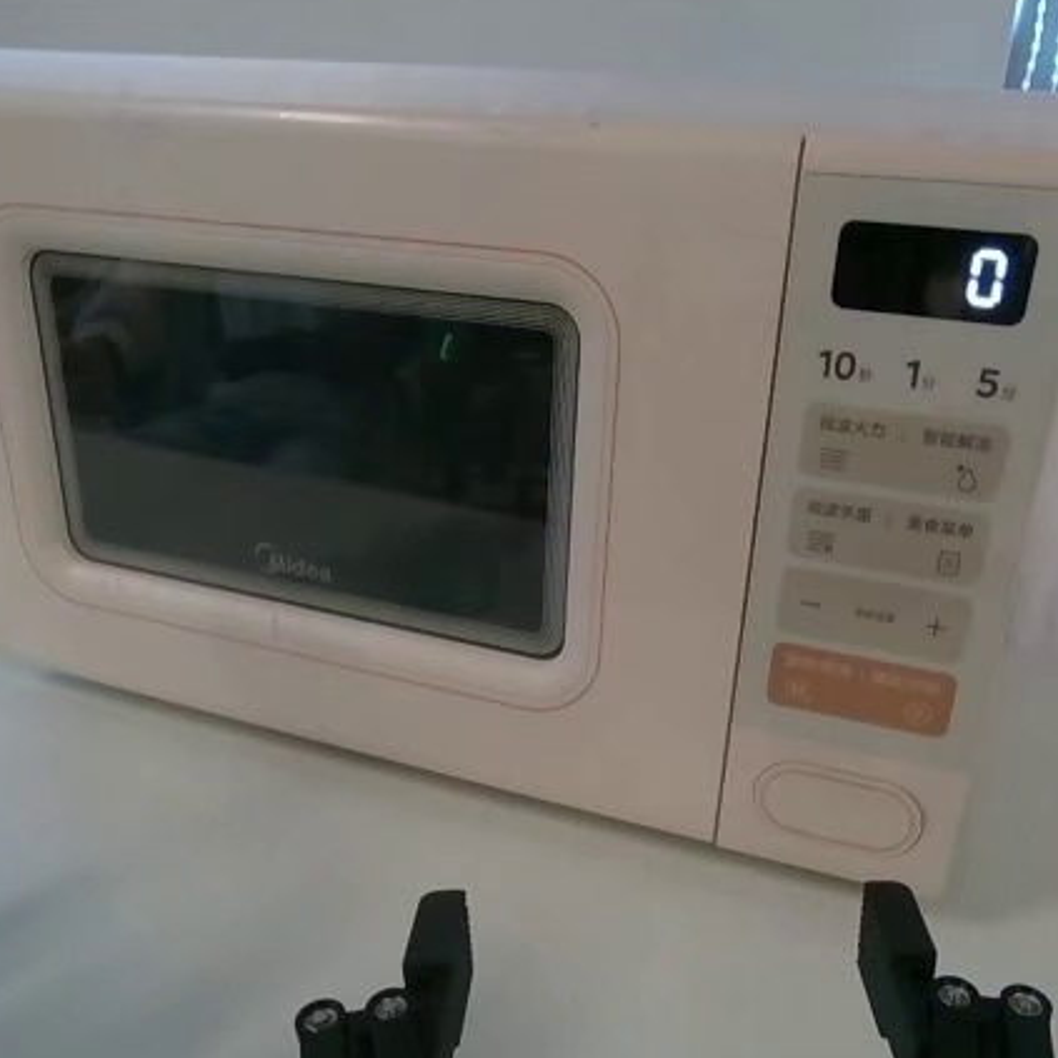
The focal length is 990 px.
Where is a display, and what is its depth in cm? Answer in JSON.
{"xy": [896, 268], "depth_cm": 27.2}
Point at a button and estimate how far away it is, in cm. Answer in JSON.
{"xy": [866, 814], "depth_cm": 33.3}
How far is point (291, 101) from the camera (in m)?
0.309
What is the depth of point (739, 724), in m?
0.337
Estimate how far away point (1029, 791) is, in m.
0.431
